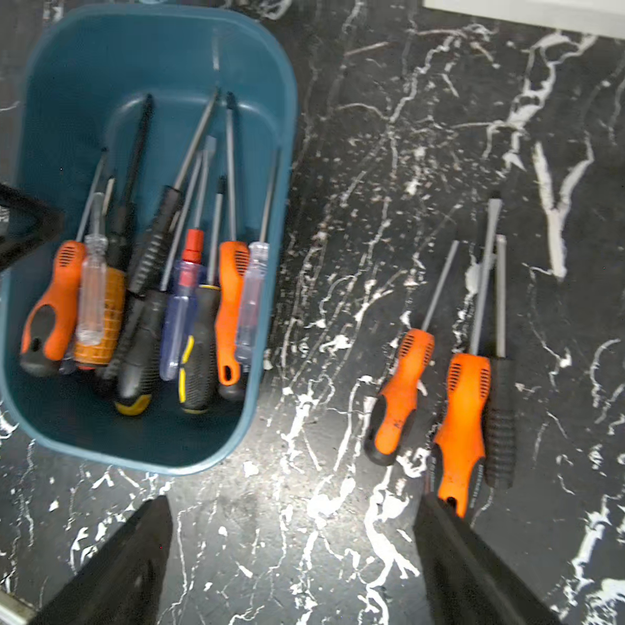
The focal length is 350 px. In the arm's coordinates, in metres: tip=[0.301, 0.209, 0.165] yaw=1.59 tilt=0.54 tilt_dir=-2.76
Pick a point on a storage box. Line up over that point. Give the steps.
Storage box: pixel (155, 60)
Going straight down, the gripper lands at: (344, 403)
Error right in the image ≈ -0.125 m
Error up in the image ≈ 0.217 m
Image right, in the arm's axes = (cos(yaw), sin(yaw)) = (cos(1.59), sin(1.59)) = (-0.019, 1.000)
Image up, in the arm's axes = (-sin(yaw), cos(yaw)) = (-1.000, -0.019)
Move = error right × image right + error up × image up = -0.125 × (-0.019, 1.000) + 0.217 × (-1.000, -0.019) = (-0.215, -0.129) m
Goal = tip + move = (0.301, 0.209) + (-0.215, -0.129) = (0.086, 0.080) m
Length of the move = √((-0.215)² + (-0.129)²) = 0.251 m
Lined up before the move (within 0.02 m)? 0.251 ≥ 0.02, so no
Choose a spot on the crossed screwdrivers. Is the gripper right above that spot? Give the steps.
Crossed screwdrivers: pixel (228, 303)
Going straight down, the gripper lands at: (344, 403)
Error right in the image ≈ -0.074 m
Error up in the image ≈ 0.063 m
Image right, in the arm's axes = (cos(yaw), sin(yaw)) = (cos(1.59), sin(1.59)) = (-0.019, 1.000)
Image up, in the arm's axes = (-sin(yaw), cos(yaw)) = (-1.000, -0.019)
Move = error right × image right + error up × image up = -0.074 × (-0.019, 1.000) + 0.063 × (-1.000, -0.019) = (-0.062, -0.075) m
Goal = tip + move = (0.301, 0.209) + (-0.062, -0.075) = (0.239, 0.134) m
Length of the move = √((-0.062)² + (-0.075)²) = 0.097 m
Lined up (within 0.02 m)? 0.097 ≥ 0.02, so no
